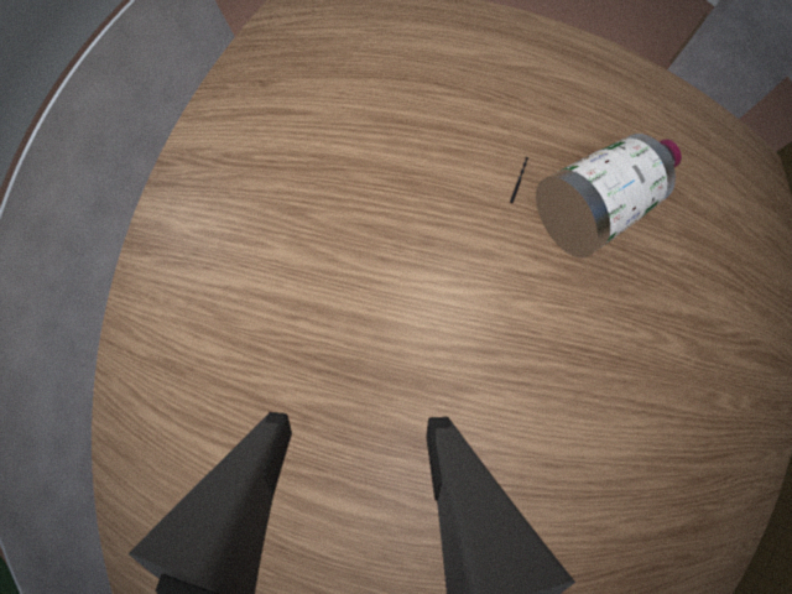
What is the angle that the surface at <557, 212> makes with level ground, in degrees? 90
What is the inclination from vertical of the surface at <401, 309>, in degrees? 90
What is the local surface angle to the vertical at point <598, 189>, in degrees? 88
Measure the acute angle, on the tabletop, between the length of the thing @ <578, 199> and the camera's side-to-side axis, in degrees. 30
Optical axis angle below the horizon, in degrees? 80
